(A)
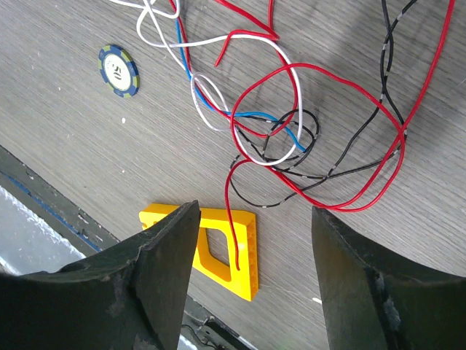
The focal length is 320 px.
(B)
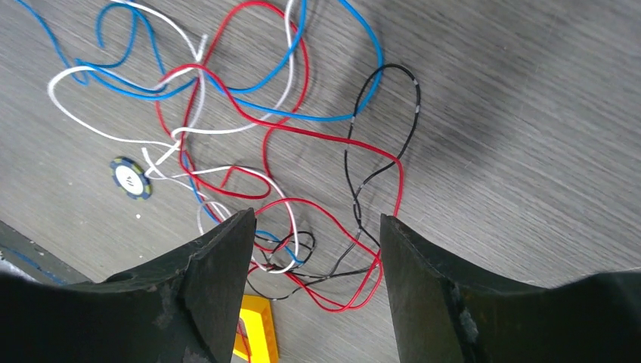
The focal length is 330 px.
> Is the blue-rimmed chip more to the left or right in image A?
left
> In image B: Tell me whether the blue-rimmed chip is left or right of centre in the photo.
left
